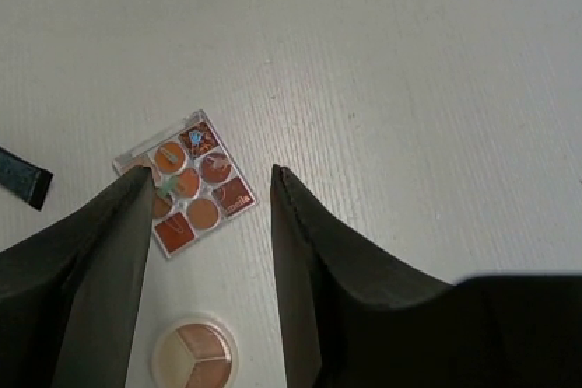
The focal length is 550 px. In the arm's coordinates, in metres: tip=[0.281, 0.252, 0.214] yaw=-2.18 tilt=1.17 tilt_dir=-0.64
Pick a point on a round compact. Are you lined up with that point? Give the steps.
Round compact: pixel (195, 356)
Going straight down, the gripper lands at: (200, 235)
Error right in the image ≈ -0.002 m
Error up in the image ≈ -0.069 m
Image right, in the arm's axes = (cos(yaw), sin(yaw)) = (cos(-2.18), sin(-2.18)) = (-0.572, -0.820)
Image up, in the arm's axes = (-sin(yaw), cos(yaw)) = (0.820, -0.572)
Move = error right × image right + error up × image up = -0.002 × (-0.572, -0.820) + (-0.069) × (0.820, -0.572) = (-0.055, 0.041) m
Target = tip + move = (0.281, 0.252) + (-0.055, 0.041) = (0.226, 0.293) m
Distance to move = √((-0.055)² + 0.041²) = 0.069 m
Lined up (within 0.02 m)? 0.069 ≥ 0.02, so no
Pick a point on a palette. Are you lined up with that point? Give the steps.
Palette: pixel (203, 191)
Going straight down, the gripper lands at: (200, 235)
Error right in the image ≈ 0.001 m
Error up in the image ≈ 0.027 m
Image right, in the arm's axes = (cos(yaw), sin(yaw)) = (cos(-2.18), sin(-2.18)) = (-0.572, -0.820)
Image up, in the arm's axes = (-sin(yaw), cos(yaw)) = (0.820, -0.572)
Move = error right × image right + error up × image up = 0.001 × (-0.572, -0.820) + 0.027 × (0.820, -0.572) = (0.022, -0.016) m
Target = tip + move = (0.281, 0.252) + (0.022, -0.016) = (0.303, 0.236) m
Distance to move = √(0.022² + (-0.016)²) = 0.027 m
Lined up (within 0.02 m)? 0.027 ≥ 0.02, so no
